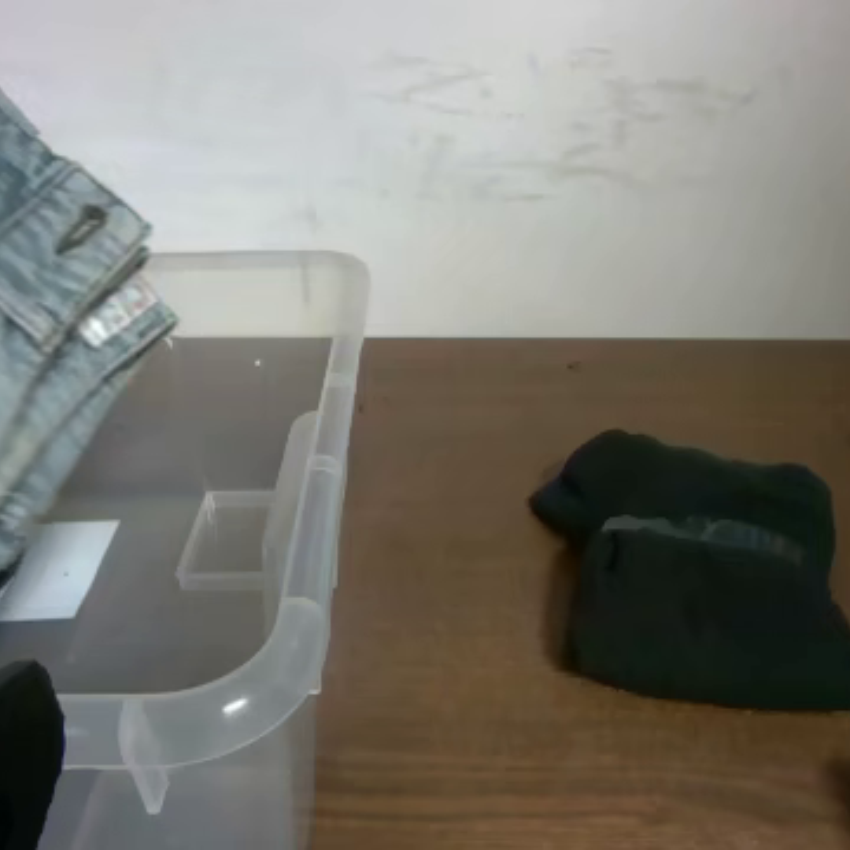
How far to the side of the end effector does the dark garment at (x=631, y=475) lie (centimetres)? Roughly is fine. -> right: 10 centimetres
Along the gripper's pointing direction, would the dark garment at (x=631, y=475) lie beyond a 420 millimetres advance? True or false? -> false
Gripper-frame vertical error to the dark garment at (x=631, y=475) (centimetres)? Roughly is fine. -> down: 11 centimetres
